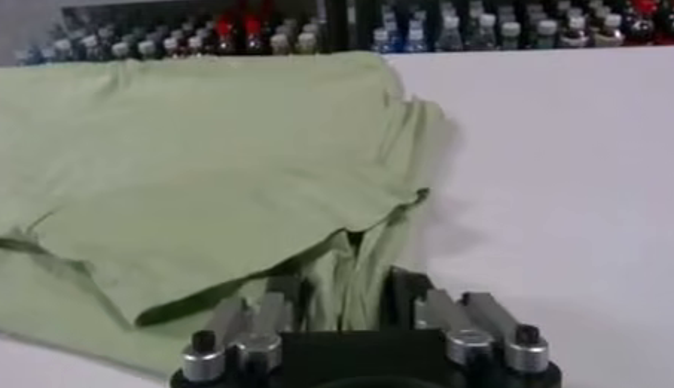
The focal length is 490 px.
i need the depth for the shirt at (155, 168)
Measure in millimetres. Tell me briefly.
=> The shirt at (155, 168) sits about 354mm away.
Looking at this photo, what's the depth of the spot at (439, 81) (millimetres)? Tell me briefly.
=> I'd say 411mm.
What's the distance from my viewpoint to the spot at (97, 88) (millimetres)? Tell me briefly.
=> I'd say 449mm.
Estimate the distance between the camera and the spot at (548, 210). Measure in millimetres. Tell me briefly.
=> The depth is 285mm.
